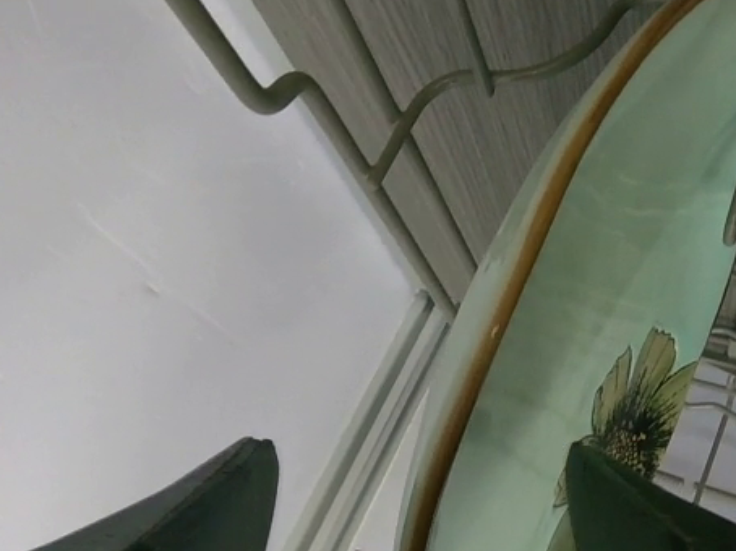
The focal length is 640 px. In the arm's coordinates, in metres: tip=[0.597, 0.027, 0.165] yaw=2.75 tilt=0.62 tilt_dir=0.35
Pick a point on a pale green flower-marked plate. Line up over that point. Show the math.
Pale green flower-marked plate: pixel (574, 344)
Going straight down, the gripper lands at: (638, 31)
Gap right in the image ~ 0.022 m (as if seen from straight overhead; perspective puts the point's pixel left of the landing spot)
Gap up in the image ~ 0.006 m (as if seen from straight overhead; perspective puts the point's pixel below the landing spot)
Image right, in the arm's axes = (cos(yaw), sin(yaw)) = (cos(2.75), sin(2.75)) = (-0.924, 0.382)
Image up, in the arm's axes = (-sin(yaw), cos(yaw)) = (-0.382, -0.924)
Move = gap right * image right + gap up * image up = 0.022 * (-0.924, 0.382) + 0.006 * (-0.382, -0.924) = (-0.023, 0.003) m
Goal = tip + move = (0.597, 0.027) + (-0.023, 0.003) = (0.574, 0.030) m
Length of the move = sqrt((-0.023)**2 + 0.003**2) = 0.023 m
Lined up before the move (within 0.02 m)? 0.023 >= 0.02, so no
